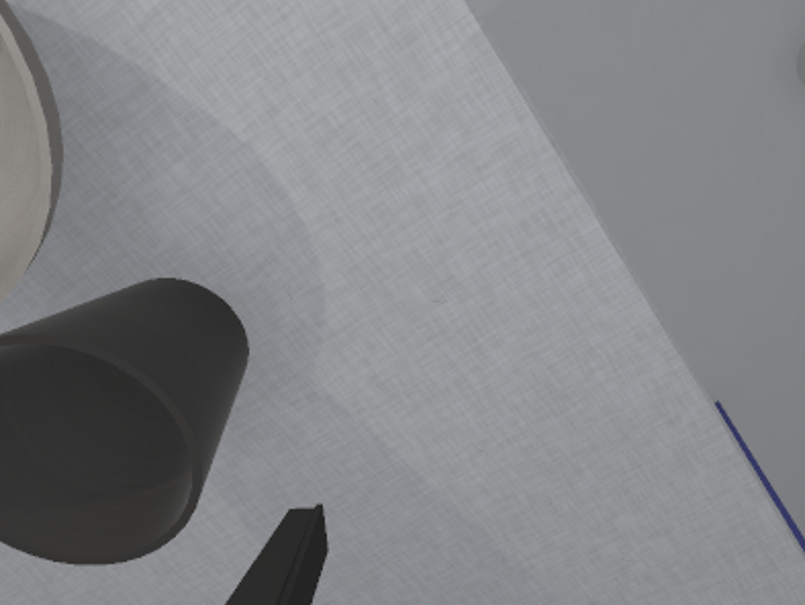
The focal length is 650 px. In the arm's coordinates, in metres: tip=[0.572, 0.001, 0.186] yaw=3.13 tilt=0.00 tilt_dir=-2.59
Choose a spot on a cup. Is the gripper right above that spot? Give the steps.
Cup: at (97, 428)
Going straight down, the gripper lands at: (539, 268)
Offset right in the image ≈ -0.170 m
Offset up in the image ≈ -0.052 m
Image right, in the arm's axes = (cos(yaw), sin(yaw)) = (cos(3.13), sin(3.13)) = (-1.000, 0.012)
Image up, in the arm's axes = (-sin(yaw), cos(yaw)) = (-0.012, -1.000)
Move = offset right × image right + offset up × image up = -0.170 × (-1.000, 0.012) + (-0.052) × (-0.012, -1.000) = (0.171, 0.050) m
Target = tip + move = (0.572, 0.001) + (0.171, 0.050) = (0.743, 0.051) m
Length of the move = √(0.171² + 0.050²) = 0.178 m
Lined up (within 0.02 m)? 0.178 ≥ 0.02, so no
